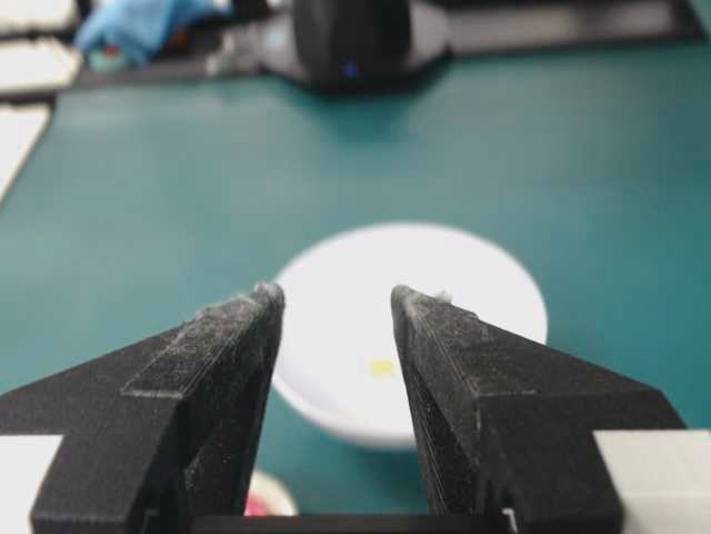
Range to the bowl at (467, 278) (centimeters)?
44.1 centimeters
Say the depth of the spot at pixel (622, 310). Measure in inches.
18.4 inches
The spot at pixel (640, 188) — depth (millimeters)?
562 millimeters
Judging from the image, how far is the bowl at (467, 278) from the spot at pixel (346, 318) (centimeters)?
7.8 centimeters
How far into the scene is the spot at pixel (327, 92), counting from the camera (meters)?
0.726 meters
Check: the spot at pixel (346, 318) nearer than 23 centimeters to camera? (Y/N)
N
